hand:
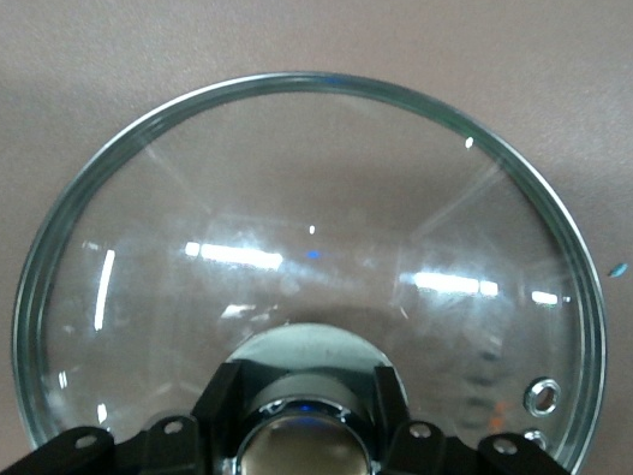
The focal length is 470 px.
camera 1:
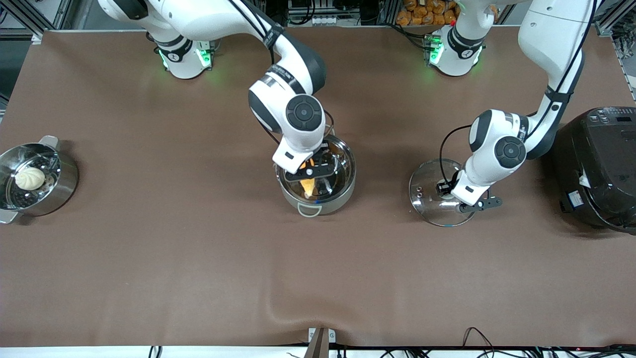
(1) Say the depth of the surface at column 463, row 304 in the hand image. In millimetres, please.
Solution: 190 millimeters
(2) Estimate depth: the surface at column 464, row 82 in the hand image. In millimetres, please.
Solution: 175 millimeters
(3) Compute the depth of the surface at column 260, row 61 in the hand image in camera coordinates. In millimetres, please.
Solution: 177 millimeters
